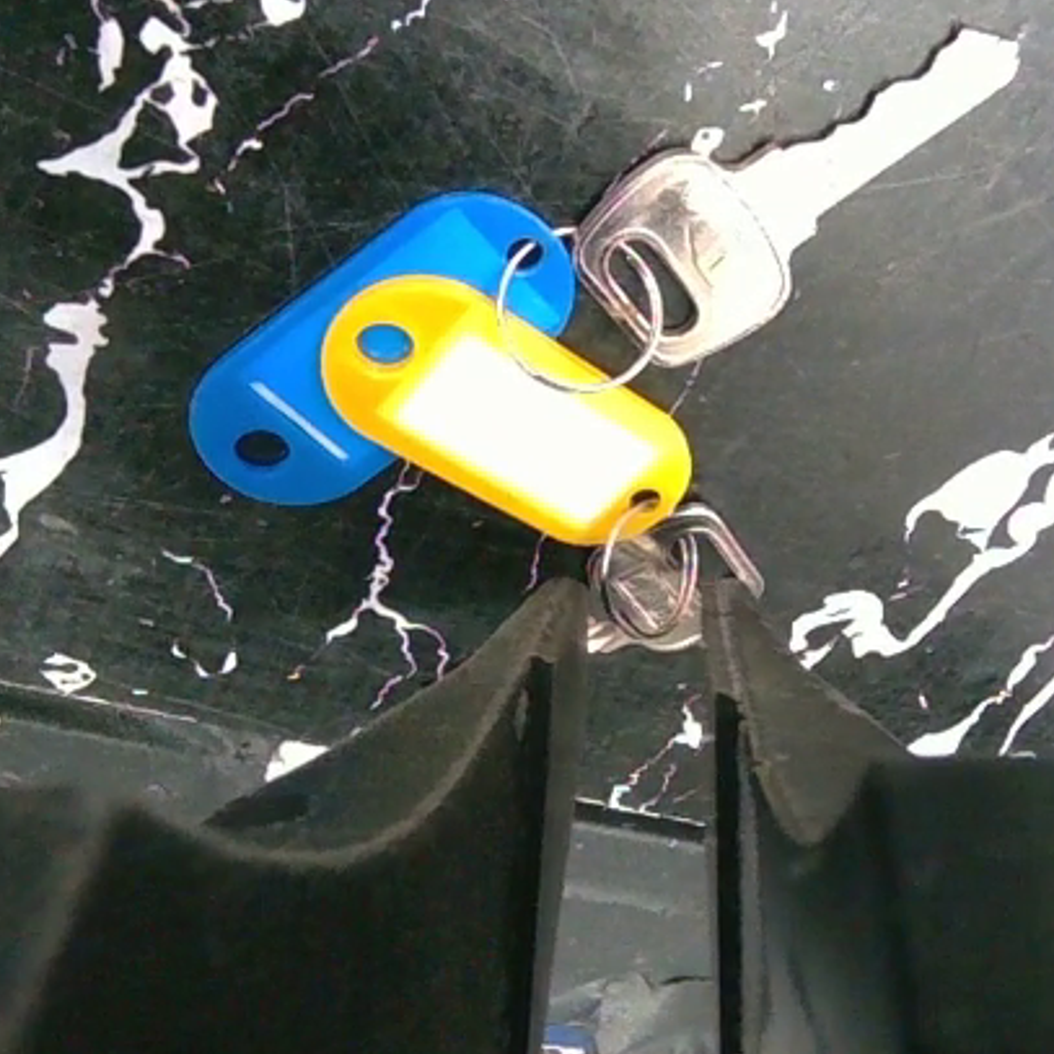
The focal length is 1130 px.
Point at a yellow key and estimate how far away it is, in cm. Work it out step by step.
Location: (576, 459)
Edges: (336, 315), (674, 506)
Span in pixels = √((674 − 336)² + (506 − 315)²) = 388 px
Real span ≈ 4.8 cm
Depth = focal length × real span / span in pixels = 1130 × 4.8 / 388 = 14.0 cm
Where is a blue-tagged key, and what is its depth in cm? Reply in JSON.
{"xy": [278, 446], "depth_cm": 13.1}
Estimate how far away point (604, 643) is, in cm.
16.2
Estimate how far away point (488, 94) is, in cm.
11.4
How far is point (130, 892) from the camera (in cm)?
3.6
